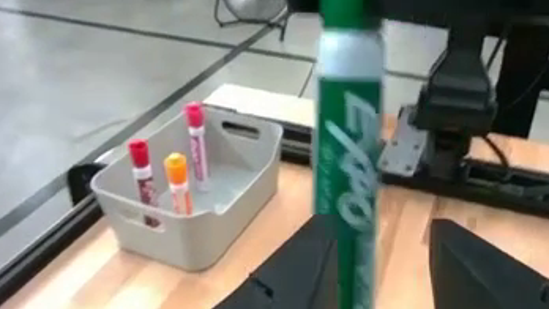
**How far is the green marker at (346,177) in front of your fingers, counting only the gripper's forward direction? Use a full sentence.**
Looking down the gripper's axis, the fingertips are behind the green marker at (346,177) by 0.015 m.

